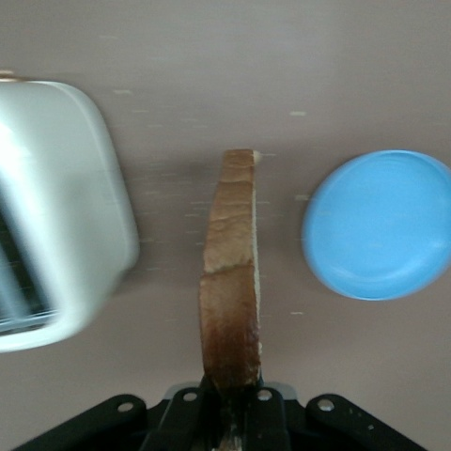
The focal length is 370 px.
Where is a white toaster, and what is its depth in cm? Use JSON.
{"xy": [36, 211], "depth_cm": 27.6}
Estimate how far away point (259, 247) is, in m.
0.47
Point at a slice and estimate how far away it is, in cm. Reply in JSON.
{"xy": [233, 268], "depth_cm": 12.4}
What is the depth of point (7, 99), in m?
0.27
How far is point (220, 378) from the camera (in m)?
0.12
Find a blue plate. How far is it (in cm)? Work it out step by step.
Position in the image: (384, 225)
Opposite edges: (385, 150), (385, 300)
Span in pixels = 300 − 150 = 150 px
Actual span ≈ 19.9 cm
Distance = focal length × actual span ÷ span in pixels = 370 × 19.9 ÷ 150 = 49.1 cm
